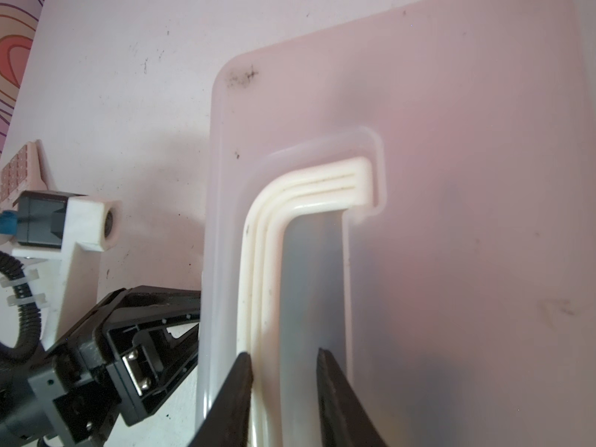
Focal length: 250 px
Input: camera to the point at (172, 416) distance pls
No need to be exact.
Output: approx. 24 cm
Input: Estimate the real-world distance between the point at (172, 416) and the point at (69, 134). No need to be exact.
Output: approx. 39 cm
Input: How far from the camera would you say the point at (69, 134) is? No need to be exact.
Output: approx. 35 cm
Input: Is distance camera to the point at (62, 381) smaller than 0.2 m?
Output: yes
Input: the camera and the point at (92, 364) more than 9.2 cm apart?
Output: yes
